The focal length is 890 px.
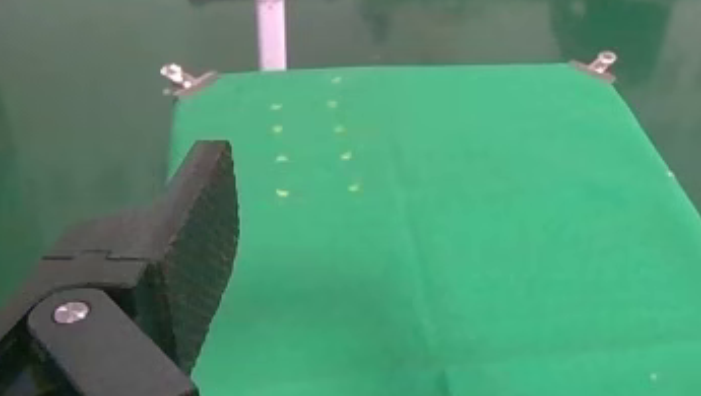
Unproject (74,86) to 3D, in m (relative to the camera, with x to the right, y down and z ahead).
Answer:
(-0.731, -0.305, 2.473)

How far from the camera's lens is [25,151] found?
7.304ft

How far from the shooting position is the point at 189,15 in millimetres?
2800

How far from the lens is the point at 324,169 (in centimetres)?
107.8

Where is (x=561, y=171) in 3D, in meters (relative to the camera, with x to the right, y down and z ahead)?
(0.256, -0.032, 1.050)

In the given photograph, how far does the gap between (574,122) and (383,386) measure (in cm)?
49.2

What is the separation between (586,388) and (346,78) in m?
0.611

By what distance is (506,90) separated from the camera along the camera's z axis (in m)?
1.201

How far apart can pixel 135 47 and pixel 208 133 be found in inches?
62.17

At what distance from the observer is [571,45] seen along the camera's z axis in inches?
109.77

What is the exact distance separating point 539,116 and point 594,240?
0.835 feet

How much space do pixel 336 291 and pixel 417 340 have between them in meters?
0.107

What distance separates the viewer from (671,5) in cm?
298.4

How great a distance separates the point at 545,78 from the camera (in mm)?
1224

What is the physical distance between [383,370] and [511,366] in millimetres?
117

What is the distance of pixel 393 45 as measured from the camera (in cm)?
285.4

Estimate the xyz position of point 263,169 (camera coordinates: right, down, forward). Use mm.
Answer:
(-101, -36, 1086)

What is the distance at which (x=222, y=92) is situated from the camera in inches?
48.71
